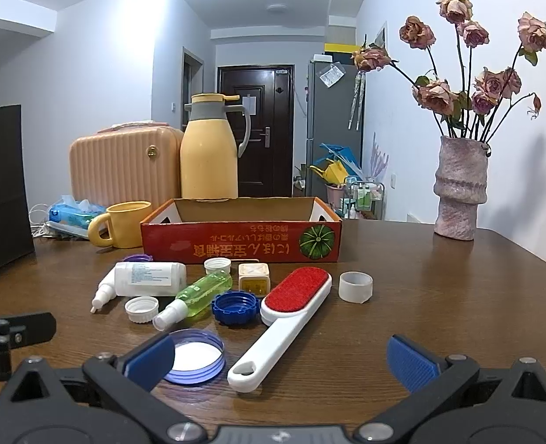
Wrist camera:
**Give me the range from the camera to the surface at (304,67). [metres] Tell me briefly.**
The surface at (304,67) sits about 4.55 m away.

**Please compute the straight-line distance between the surface at (278,50) and the surface at (484,414). [metres] Tell me briefly.**
I get 5.21 m.

**How far off is the surface at (484,414) from whoever took this picture, in metres? Tell me briefly.**
0.05 m, roughly.

**Estimate the extra distance from the camera to the surface at (117,110) compared with the surface at (403,413). [metres] Tell me briefly.**
Roughly 2.76 m.

**Which is at less depth: the surface at (265,139) or the surface at (120,433)? Tell me briefly.**
The surface at (120,433) is closer.

**Estimate the distance from the camera to the surface at (278,50). [metres] Tell me briefly.**
Roughly 4.52 m from the viewpoint.

